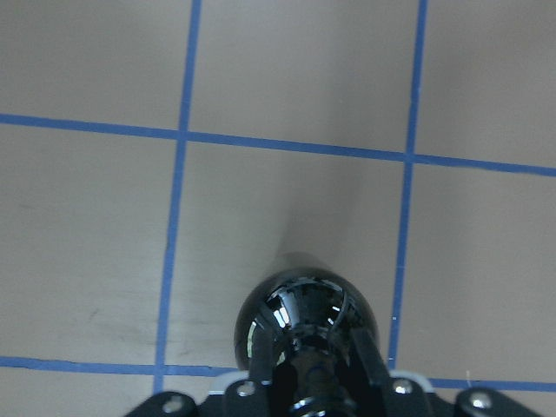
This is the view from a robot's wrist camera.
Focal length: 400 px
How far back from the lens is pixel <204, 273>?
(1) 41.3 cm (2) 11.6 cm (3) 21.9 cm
(1) 41.3 cm
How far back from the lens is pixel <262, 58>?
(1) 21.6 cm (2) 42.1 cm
(2) 42.1 cm
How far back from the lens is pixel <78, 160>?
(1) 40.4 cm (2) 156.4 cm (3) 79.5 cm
(1) 40.4 cm
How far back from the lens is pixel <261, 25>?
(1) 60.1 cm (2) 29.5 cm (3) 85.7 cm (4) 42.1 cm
(4) 42.1 cm
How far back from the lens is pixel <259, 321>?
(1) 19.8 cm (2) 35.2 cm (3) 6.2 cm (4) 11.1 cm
(1) 19.8 cm
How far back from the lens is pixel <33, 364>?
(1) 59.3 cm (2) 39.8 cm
(2) 39.8 cm
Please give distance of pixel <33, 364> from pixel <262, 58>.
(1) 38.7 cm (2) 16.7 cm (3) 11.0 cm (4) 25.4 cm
(1) 38.7 cm
